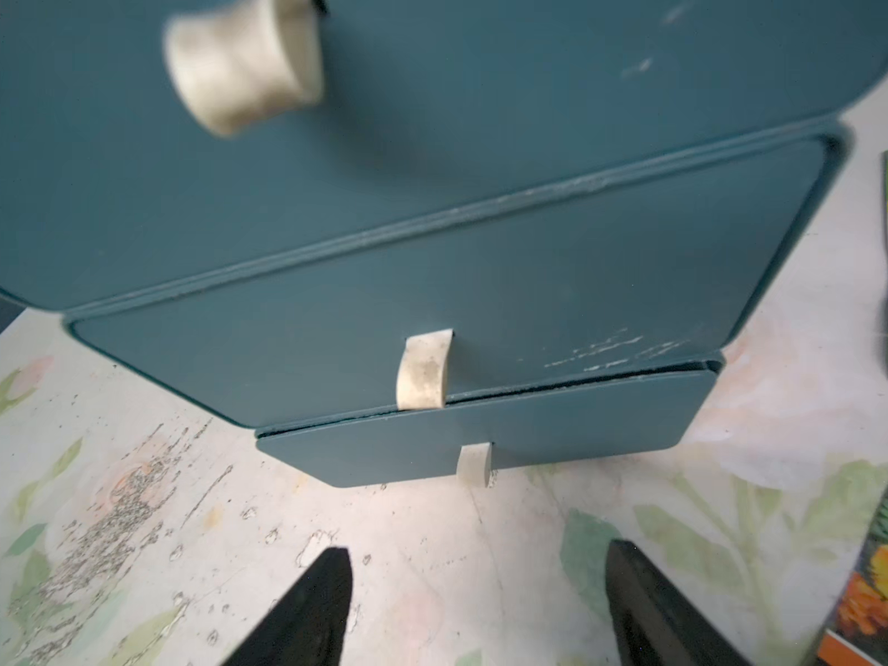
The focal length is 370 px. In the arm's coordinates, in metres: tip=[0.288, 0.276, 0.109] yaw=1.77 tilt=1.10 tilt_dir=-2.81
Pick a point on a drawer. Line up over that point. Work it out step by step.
Drawer: at (564, 439)
Going straight down, the gripper lands at: (523, 590)
Offset right in the picture ≈ 0.028 m
Offset up in the picture ≈ 0.052 m
Picture right, in the arm's axes = (cos(yaw), sin(yaw)) = (cos(1.77), sin(1.77)) = (-0.198, 0.980)
Picture up, in the arm's axes = (-sin(yaw), cos(yaw)) = (-0.980, -0.198)
Move = offset right × picture right + offset up × picture up = 0.028 × (-0.198, 0.980) + 0.052 × (-0.980, -0.198) = (-0.057, 0.017) m
Goal = tip + move = (0.288, 0.276) + (-0.057, 0.017) = (0.231, 0.293) m
Length of the move = √((-0.057)² + 0.017²) = 0.059 m
Lined up before the move (within 0.02 m)? 0.059 ≥ 0.02, so no
